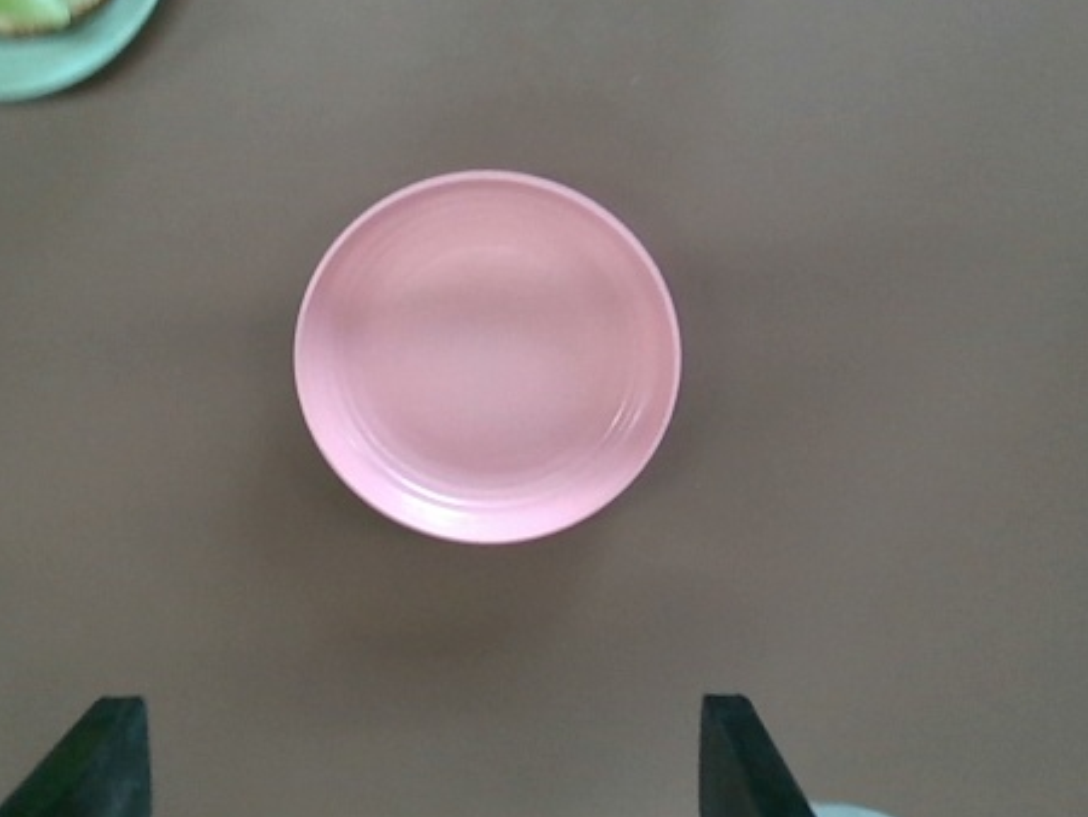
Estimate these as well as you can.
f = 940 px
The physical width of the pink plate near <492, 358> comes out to 8in.
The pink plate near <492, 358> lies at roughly 20in from the camera.
